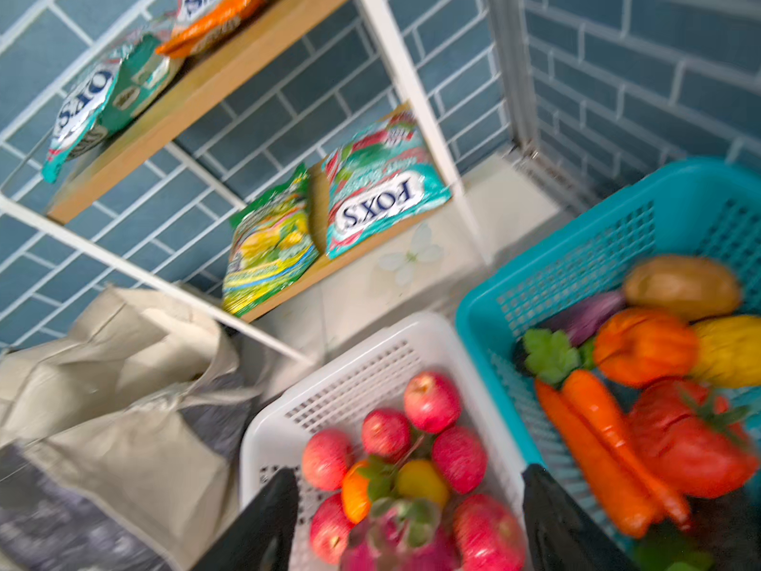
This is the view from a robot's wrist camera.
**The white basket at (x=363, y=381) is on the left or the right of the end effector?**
To bring the tool in line with the white basket, nudge it left.

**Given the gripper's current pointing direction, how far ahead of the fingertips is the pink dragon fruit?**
Projected onto the approach axis, the distance from the fingertips to the pink dragon fruit comes to 3.0 inches.

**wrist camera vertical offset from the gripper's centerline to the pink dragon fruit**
From the hand camera's perspective, the pink dragon fruit is offset from the gripper centerline by 6.7 inches down.

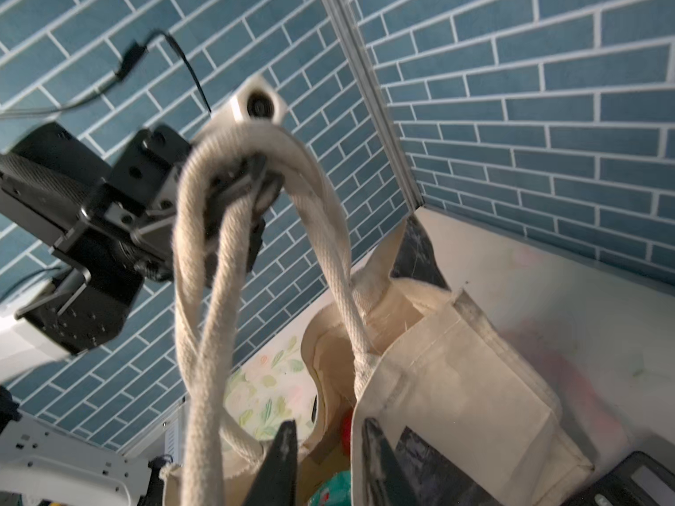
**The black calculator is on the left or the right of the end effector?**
To bring the tool in line with the black calculator, nudge it right.

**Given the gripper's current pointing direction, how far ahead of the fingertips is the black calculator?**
Projected onto the approach axis, the distance from the fingertips to the black calculator comes to 3.9 inches.

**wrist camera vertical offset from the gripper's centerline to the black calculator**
From the hand camera's perspective, the black calculator is offset from the gripper centerline by 8.8 inches down.

